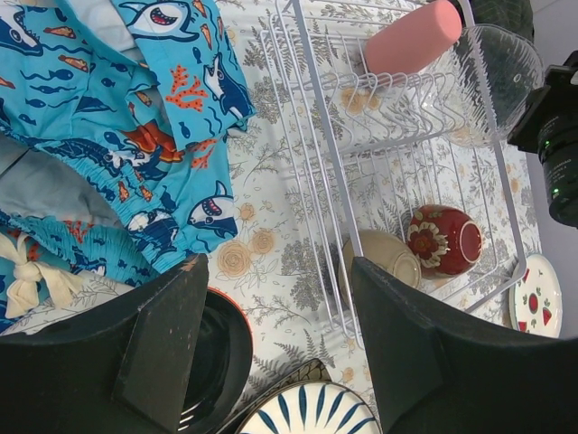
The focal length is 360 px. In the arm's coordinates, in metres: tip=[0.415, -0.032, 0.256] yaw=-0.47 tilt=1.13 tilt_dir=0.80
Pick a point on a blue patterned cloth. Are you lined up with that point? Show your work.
Blue patterned cloth: pixel (79, 103)
Going straight down, the gripper lands at: (153, 271)
Error right in the picture ~ -0.079 m
Error up in the picture ~ 0.142 m
Picture right, in the arm's axes = (cos(yaw), sin(yaw)) = (cos(-0.47), sin(-0.47)) = (0.892, -0.453)
Picture up, in the arm's axes = (-sin(yaw), cos(yaw)) = (0.453, 0.892)
Move = error right * picture right + error up * picture up = -0.079 * (0.892, -0.453) + 0.142 * (0.453, 0.892) = (-0.006, 0.162) m
Target = tip + move = (0.415, -0.032) + (-0.006, 0.162) = (0.409, 0.130) m
Length of the move = sqrt((-0.006)**2 + 0.162**2) = 0.162 m
Lined up (within 0.02 m)? 0.162 >= 0.02, so no
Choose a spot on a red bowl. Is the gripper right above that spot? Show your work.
Red bowl: pixel (444, 237)
Going straight down, the gripper lands at: (153, 271)
Error right in the picture ~ 0.361 m
Error up in the picture ~ 0.051 m
Picture right, in the arm's axes = (cos(yaw), sin(yaw)) = (cos(-0.47), sin(-0.47)) = (0.892, -0.453)
Picture up, in the arm's axes = (-sin(yaw), cos(yaw)) = (0.453, 0.892)
Move = error right * picture right + error up * picture up = 0.361 * (0.892, -0.453) + 0.051 * (0.453, 0.892) = (0.345, -0.118) m
Target = tip + move = (0.415, -0.032) + (0.345, -0.118) = (0.760, -0.150) m
Length of the move = sqrt(0.345**2 + (-0.118)**2) = 0.365 m
Lined up (within 0.02 m)? 0.365 >= 0.02, so no
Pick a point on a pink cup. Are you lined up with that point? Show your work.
Pink cup: pixel (418, 38)
Going straight down, the gripper lands at: (153, 271)
Error right in the picture ~ 0.271 m
Error up in the picture ~ 0.288 m
Picture right, in the arm's axes = (cos(yaw), sin(yaw)) = (cos(-0.47), sin(-0.47)) = (0.892, -0.453)
Picture up, in the arm's axes = (-sin(yaw), cos(yaw)) = (0.453, 0.892)
Move = error right * picture right + error up * picture up = 0.271 * (0.892, -0.453) + 0.288 * (0.453, 0.892) = (0.372, 0.134) m
Target = tip + move = (0.415, -0.032) + (0.372, 0.134) = (0.787, 0.102) m
Length of the move = sqrt(0.372**2 + 0.134**2) = 0.395 m
Lined up (within 0.02 m)? 0.395 >= 0.02, so no
